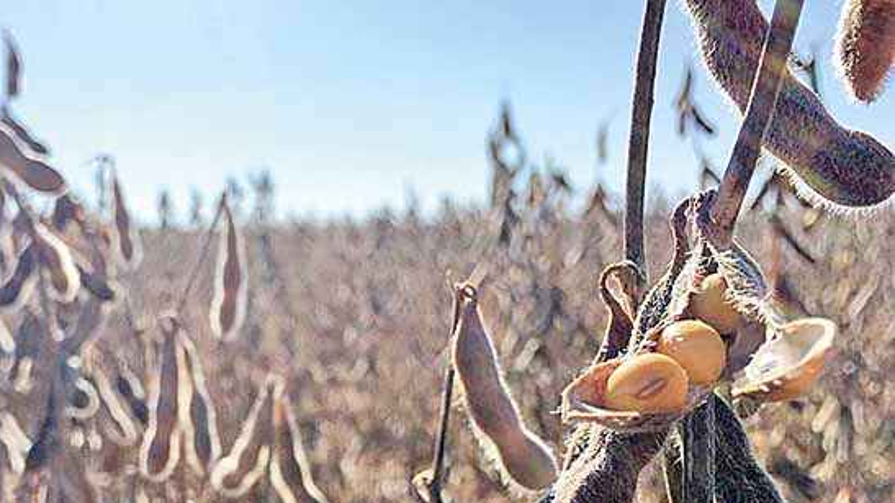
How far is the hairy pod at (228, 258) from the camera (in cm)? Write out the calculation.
Edge pixels: (228, 198), (215, 336)
True size ≈ 4.4 cm
Size in the image = √((228 - 215)² + (336 - 198)²) = 139 px
Focal length ≈ 2000 px
Depth = focal length · true size / size in the image = 2000 · 4.4 / 139 = 63.3 cm
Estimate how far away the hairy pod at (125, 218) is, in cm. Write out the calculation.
Edge pixels: (114, 168), (130, 266)
True size ≈ 3.3 cm
Size in the image = √((130 - 114)² + (266 - 168)²) = 99 px
Depth = focal length · true size / size in the image = 2000 · 3.3 / 99 = 66.7 cm
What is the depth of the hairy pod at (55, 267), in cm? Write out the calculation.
Edge pixels: (39, 222), (71, 301)
True size ≈ 2.5 cm
Size in the image = √((71 - 39)² + (301 - 222)²) = 85 px
Depth = focal length · true size / size in the image = 2000 · 2.5 / 85 = 58.8 cm
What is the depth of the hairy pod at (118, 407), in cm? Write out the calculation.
Edge pixels: (90, 368), (139, 441)
True size ≈ 3.0 cm
Size in the image = √((139 - 90)² + (441 - 368)²) = 88 px
Depth = focal length · true size / size in the image = 2000 · 3.0 / 88 = 68.2 cm
